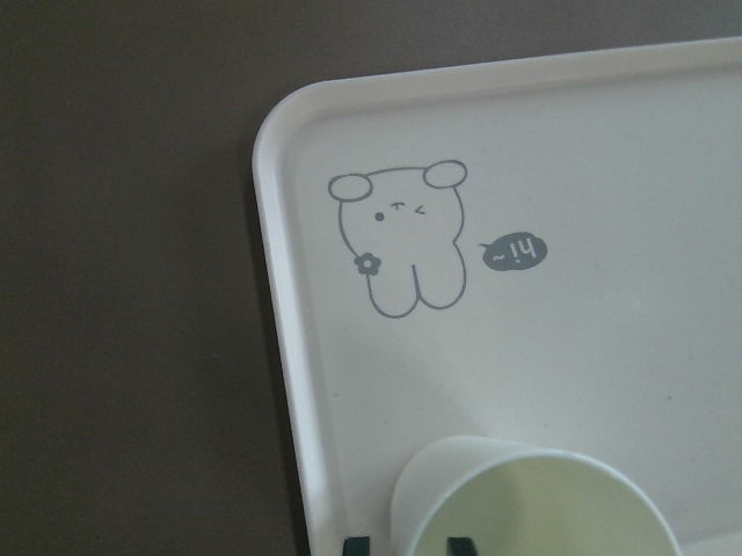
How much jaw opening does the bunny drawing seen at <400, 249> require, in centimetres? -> It measures about 4.8 centimetres.
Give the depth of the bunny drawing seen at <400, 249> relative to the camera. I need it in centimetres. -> 22.5 centimetres, roughly.
